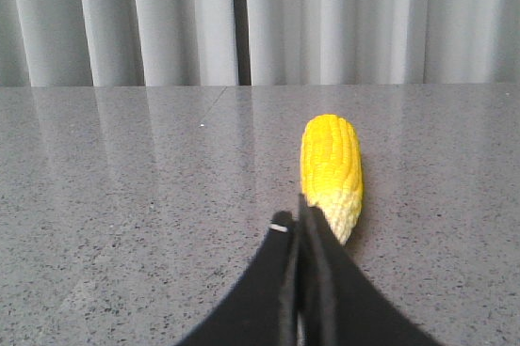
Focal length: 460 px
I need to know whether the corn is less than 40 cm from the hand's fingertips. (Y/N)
Y
